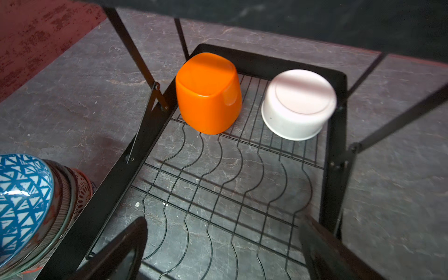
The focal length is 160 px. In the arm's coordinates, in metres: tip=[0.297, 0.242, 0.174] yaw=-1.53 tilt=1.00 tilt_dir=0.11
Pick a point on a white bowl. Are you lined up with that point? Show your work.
White bowl: at (299, 102)
Going straight down, the gripper lands at: (232, 232)
Offset right in the picture ≈ 0.105 m
Offset up in the picture ≈ 0.155 m
Picture right, in the arm's axes = (cos(yaw), sin(yaw)) = (cos(-1.53), sin(-1.53)) = (0.041, -0.999)
Picture up, in the arm's axes = (-sin(yaw), cos(yaw)) = (0.999, 0.041)
Move = offset right · picture right + offset up · picture up = 0.105 · (0.041, -0.999) + 0.155 · (0.999, 0.041) = (0.159, -0.099) m
Target = tip + move = (0.297, 0.242) + (0.159, -0.099) = (0.456, 0.143) m
Distance to move = √(0.159² + (-0.099)²) = 0.187 m
Lined up (within 0.02 m)? 0.187 ≥ 0.02, so no
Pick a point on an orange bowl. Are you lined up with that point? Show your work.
Orange bowl: at (207, 83)
Going straight down, the gripper lands at: (232, 232)
Offset right in the picture ≈ -0.027 m
Offset up in the picture ≈ 0.173 m
Picture right, in the arm's axes = (cos(yaw), sin(yaw)) = (cos(-1.53), sin(-1.53)) = (0.041, -0.999)
Picture up, in the arm's axes = (-sin(yaw), cos(yaw)) = (0.999, 0.041)
Move = offset right · picture right + offset up · picture up = -0.027 · (0.041, -0.999) + 0.173 · (0.999, 0.041) = (0.172, 0.034) m
Target = tip + move = (0.297, 0.242) + (0.172, 0.034) = (0.469, 0.276) m
Distance to move = √(0.172² + 0.034²) = 0.175 m
Lined up (within 0.02 m)? 0.175 ≥ 0.02, so no
